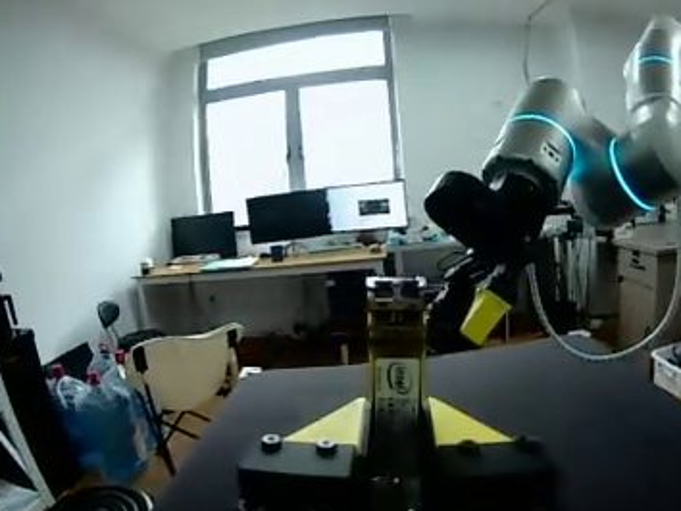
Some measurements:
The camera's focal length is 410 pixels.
What's nearer the camera in this picture, pixel (574,160) or the optical module seen at (397,346)?

the optical module seen at (397,346)

Tell me the distance from the camera to pixel (547,415).

0.46 meters

Depth reading at pixel (516,435)?

0.44 meters

How far is pixel (297,323) from me, looking through this camera?

3.15 meters

